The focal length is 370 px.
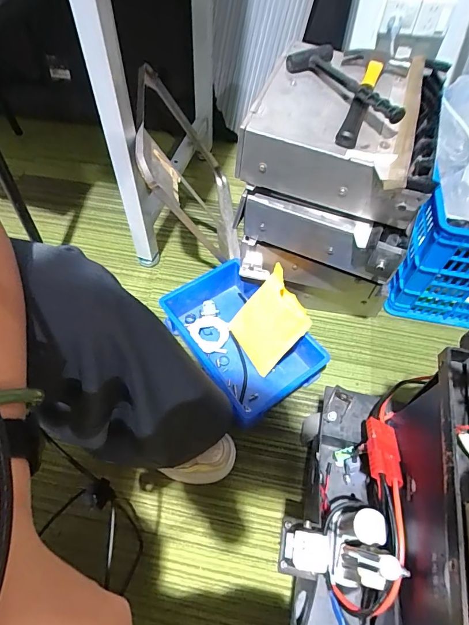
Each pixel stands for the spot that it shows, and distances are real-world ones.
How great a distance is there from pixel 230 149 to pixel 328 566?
1.187m

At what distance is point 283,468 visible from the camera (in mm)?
663

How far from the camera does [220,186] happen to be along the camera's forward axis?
1113 mm

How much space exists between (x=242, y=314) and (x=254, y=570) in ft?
1.469

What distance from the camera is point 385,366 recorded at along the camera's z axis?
0.777 metres

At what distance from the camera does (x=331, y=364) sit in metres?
0.778

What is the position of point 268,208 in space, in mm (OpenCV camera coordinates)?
(54, -168, 596)

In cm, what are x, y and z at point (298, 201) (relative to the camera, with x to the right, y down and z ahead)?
(10.0, -17.4, 58.3)

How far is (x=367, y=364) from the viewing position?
78.1 centimetres

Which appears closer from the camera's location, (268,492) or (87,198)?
(268,492)

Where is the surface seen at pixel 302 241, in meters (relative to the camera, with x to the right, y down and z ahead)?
(0.114, -0.119, 0.621)

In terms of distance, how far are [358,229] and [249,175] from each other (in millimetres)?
186

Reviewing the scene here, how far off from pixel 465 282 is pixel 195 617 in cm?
73.9

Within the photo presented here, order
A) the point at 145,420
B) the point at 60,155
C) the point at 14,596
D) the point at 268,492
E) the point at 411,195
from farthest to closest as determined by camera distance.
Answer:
the point at 60,155
the point at 268,492
the point at 411,195
the point at 145,420
the point at 14,596

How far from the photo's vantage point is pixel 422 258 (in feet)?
2.283

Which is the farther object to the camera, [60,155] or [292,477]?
[60,155]

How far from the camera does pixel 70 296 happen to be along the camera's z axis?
268 mm

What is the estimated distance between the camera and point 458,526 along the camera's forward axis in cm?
27.2

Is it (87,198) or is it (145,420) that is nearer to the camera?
(145,420)

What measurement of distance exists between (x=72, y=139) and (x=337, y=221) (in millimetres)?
1066

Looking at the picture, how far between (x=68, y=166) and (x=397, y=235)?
1.063 metres

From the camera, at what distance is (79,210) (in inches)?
42.07

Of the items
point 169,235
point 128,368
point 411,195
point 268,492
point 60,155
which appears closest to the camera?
point 128,368
